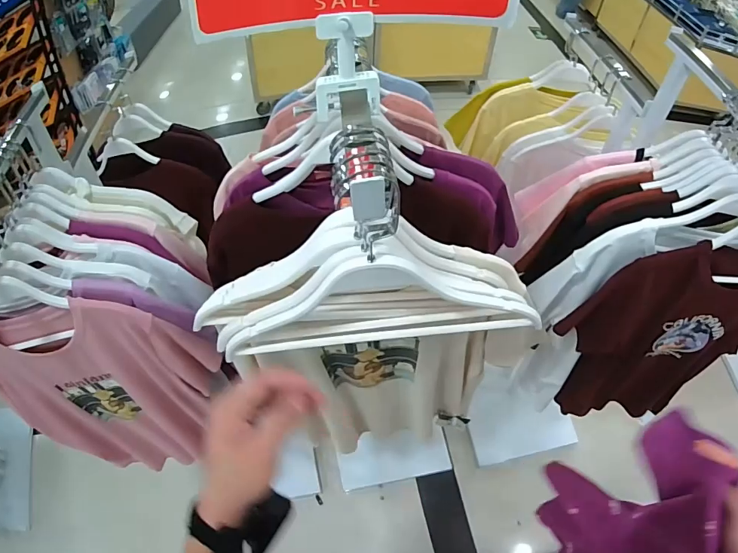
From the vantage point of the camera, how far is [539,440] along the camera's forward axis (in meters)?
1.434

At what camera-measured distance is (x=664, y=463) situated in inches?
16.01

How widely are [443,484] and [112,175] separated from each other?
1.373 m

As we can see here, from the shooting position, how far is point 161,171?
34.16 inches

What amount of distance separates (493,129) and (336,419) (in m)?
0.754

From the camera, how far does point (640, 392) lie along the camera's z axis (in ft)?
2.939

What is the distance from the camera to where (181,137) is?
0.944m

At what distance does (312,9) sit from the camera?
342 mm

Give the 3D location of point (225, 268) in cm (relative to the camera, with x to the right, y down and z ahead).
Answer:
(-20.4, -1.6, 63.6)

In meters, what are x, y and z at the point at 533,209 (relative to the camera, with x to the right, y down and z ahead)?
(0.263, -0.114, 0.719)

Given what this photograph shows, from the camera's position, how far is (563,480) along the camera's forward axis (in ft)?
2.121

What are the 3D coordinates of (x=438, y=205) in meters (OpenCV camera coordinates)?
(0.087, -0.092, 0.595)

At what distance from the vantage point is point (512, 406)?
149.1cm

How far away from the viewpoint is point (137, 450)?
0.914 metres
